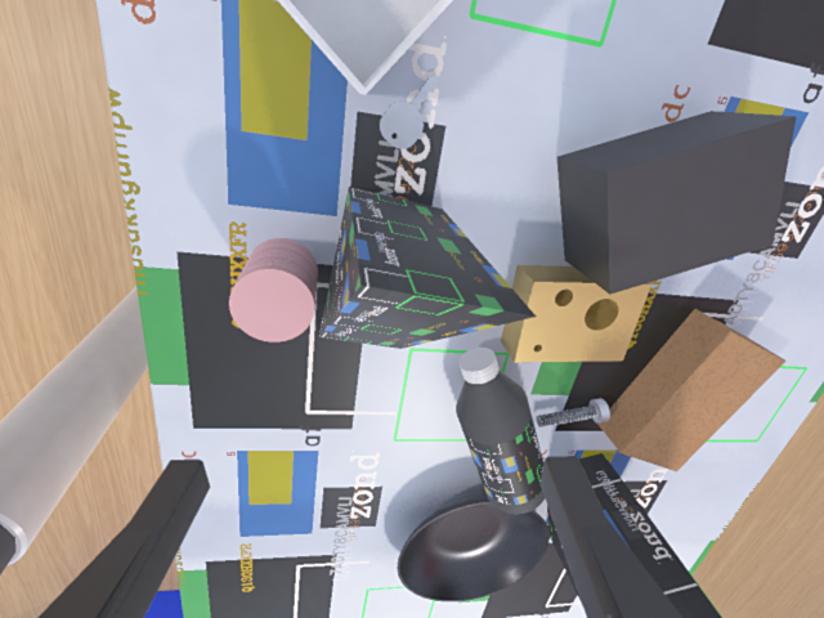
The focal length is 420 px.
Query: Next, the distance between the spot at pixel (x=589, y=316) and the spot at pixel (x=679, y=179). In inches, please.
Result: About 5 inches.
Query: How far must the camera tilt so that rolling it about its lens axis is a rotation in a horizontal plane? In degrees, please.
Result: About 29 deg.
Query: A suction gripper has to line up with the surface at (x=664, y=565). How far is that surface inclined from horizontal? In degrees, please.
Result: About 90 deg.
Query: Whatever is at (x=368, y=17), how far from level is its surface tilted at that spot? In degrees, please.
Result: About 0 deg.
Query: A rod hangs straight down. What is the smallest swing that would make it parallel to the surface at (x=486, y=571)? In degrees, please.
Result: About 49 deg.
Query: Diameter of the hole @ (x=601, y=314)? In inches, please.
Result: About 1 inch.
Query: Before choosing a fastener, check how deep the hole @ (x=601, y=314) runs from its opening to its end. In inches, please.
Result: About 1 inch.
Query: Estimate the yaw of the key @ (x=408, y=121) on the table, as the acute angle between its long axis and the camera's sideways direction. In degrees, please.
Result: About 51 deg.
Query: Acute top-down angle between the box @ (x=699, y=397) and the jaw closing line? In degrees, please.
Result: About 62 deg.
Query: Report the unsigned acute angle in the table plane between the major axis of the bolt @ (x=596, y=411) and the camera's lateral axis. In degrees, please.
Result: About 4 deg.
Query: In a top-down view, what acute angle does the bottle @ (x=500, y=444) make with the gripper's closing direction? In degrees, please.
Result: About 72 deg.
